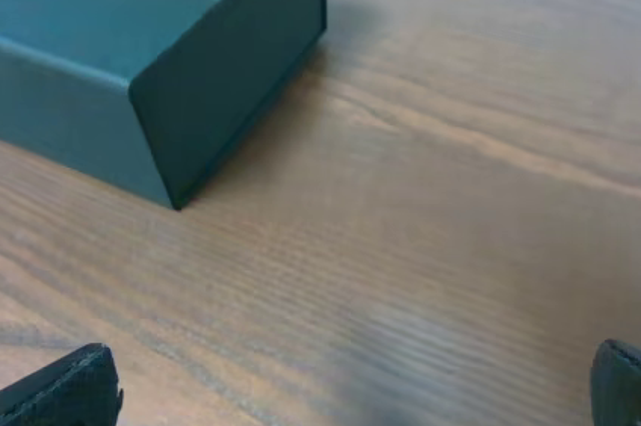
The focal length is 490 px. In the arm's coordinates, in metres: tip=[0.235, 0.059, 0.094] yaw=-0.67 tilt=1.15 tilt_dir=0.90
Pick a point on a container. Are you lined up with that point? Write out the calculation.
Container: at (65, 37)
Where the gripper would land if lowered vertically: below the picture
Error right in the picture ≈ -0.119 m
Error up in the picture ≈ 0.150 m
Picture right, in the arm's axes = (cos(yaw), sin(yaw)) = (cos(-0.67), sin(-0.67)) = (0.784, -0.621)
Picture up, in the arm's axes = (-sin(yaw), cos(yaw)) = (0.621, 0.784)
Move = error right × picture right + error up × picture up = -0.119 × (0.784, -0.621) + 0.150 × (0.621, 0.784) = (0.000, 0.191) m
Target = tip + move = (0.235, 0.059) + (0.000, 0.191) = (0.235, 0.250) m
Length of the move = √(0.000² + 0.191²) = 0.191 m
Lined up (within 0.02 m)? 0.191 ≥ 0.02, so no
